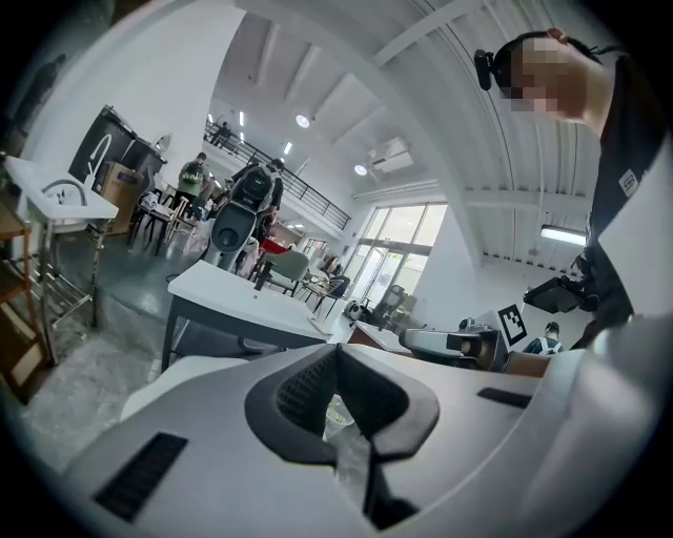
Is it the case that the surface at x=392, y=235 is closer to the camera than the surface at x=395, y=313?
no
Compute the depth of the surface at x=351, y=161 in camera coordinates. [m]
approximately 6.20 m
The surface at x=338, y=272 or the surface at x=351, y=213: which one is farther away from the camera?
the surface at x=351, y=213
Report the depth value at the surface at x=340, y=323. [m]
approximately 3.23 m
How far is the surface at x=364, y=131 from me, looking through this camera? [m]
approximately 4.42 m
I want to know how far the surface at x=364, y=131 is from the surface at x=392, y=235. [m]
approximately 3.91 m
